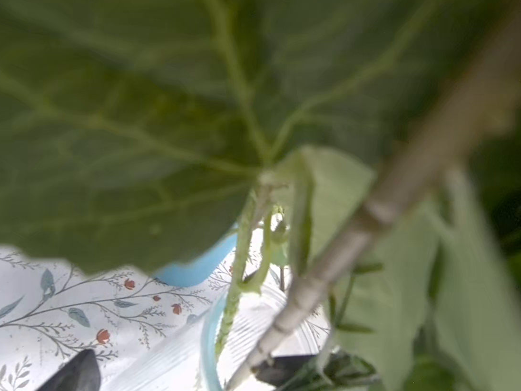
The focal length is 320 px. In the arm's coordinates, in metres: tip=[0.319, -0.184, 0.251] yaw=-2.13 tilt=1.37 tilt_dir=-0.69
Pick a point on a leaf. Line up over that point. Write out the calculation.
Leaf: at (6, 309)
Going straight down, the gripper lands: below the picture
Error right in the picture ≈ -0.091 m
Error up in the picture ≈ 0.102 m
Picture right, in the arm's axes = (cos(yaw), sin(yaw)) = (cos(-2.13), sin(-2.13)) = (-0.531, -0.848)
Picture up, in the arm's axes = (-sin(yaw), cos(yaw)) = (0.848, -0.531)
Move = error right × picture right + error up × picture up = -0.091 × (-0.531, -0.848) + 0.102 × (0.848, -0.531) = (0.135, 0.023) m
New position = tip + move = (0.319, -0.184) + (0.135, 0.023) = (0.454, -0.161) m
Length of the move = √(0.135² + 0.023²) = 0.137 m
Lined up to begin with (within 0.02 m)? 0.137 ≥ 0.02, so no
